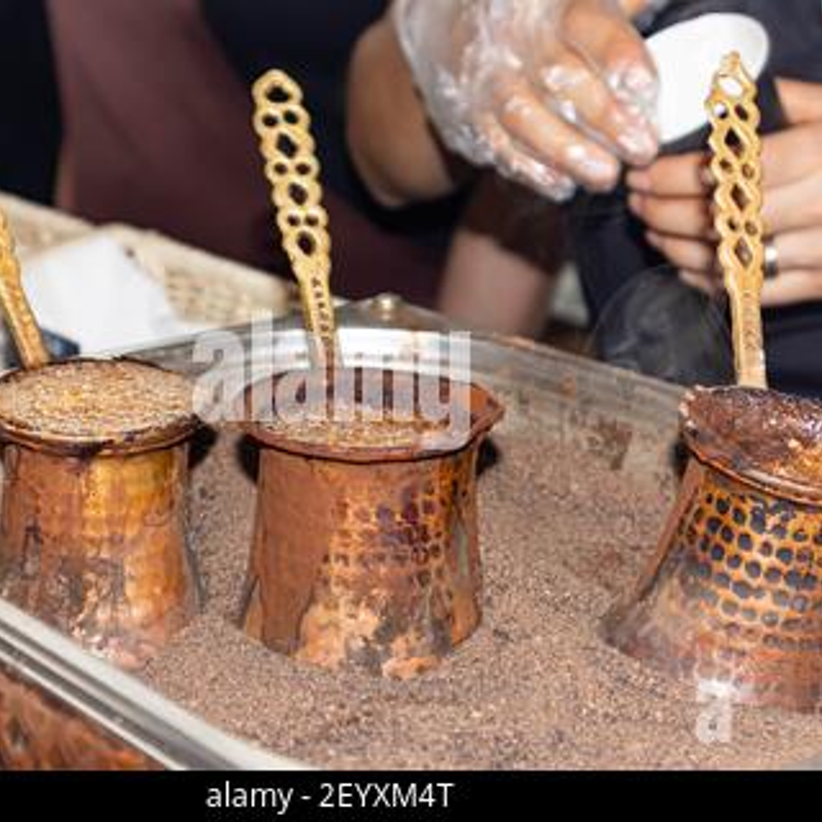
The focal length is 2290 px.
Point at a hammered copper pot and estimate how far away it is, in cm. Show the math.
Position in the image: (98, 535)
Endpoints: (19, 373), (142, 661)
Size in pixels = sqrt((142 - 19)**2 + (661 - 373)**2) = 313 px
True size ~ 12.4 cm
Distance from the camera = focal length * true size / size in pixels = 2290 * 12.4 / 313 = 90.7 cm
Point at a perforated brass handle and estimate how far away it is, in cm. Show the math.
Position in the image: (738, 209)
Endpoints: (730, 55), (753, 386)
Size in pixels = sqrt((753 - 730)**2 + (386 - 55)**2) = 332 px
True size ~ 13.7 cm
Distance from the camera = focal length * true size / size in pixels = 2290 * 13.7 / 332 = 94.5 cm
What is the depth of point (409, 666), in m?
0.901
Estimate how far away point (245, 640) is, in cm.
92.4
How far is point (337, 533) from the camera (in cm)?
88.8
